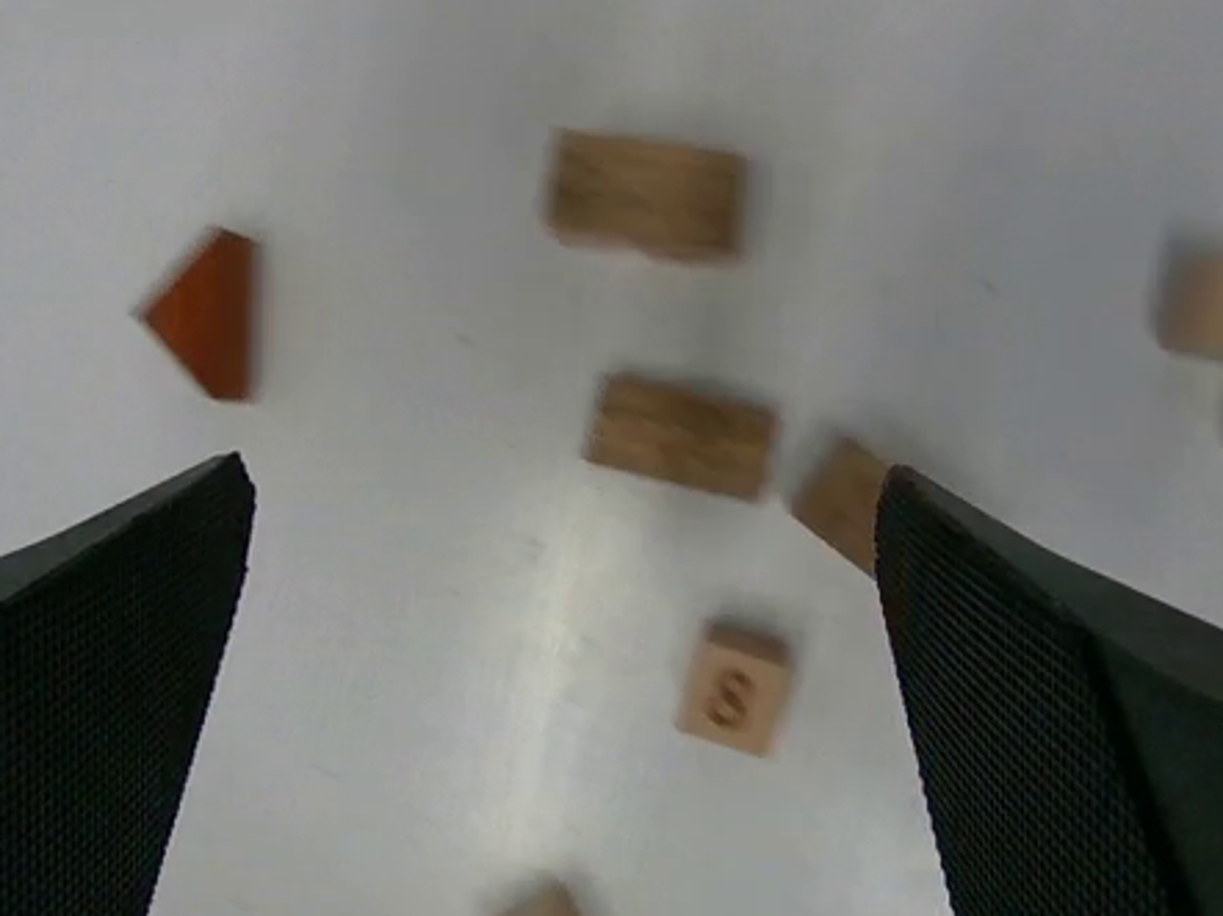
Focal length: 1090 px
Q: After the reddish-brown block @ x=200, y=314 and the brown wooden brick @ x=662, y=197 trade places, the reddish-brown block @ x=200, y=314 ends up on which side of where it started in the image, left or right?
A: right
Q: Suppose a fan blew on the reddish-brown block @ x=200, y=314 from the side that faces away from the centre of the picture. Which way would it get pushed, right or left?
A: right
